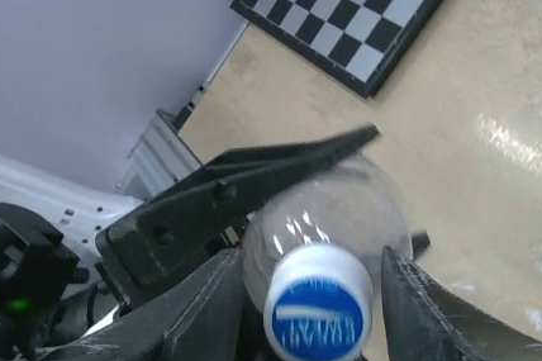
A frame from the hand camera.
Prompt: From fingertips to the bottle, what's the distance?
Response: 21 mm

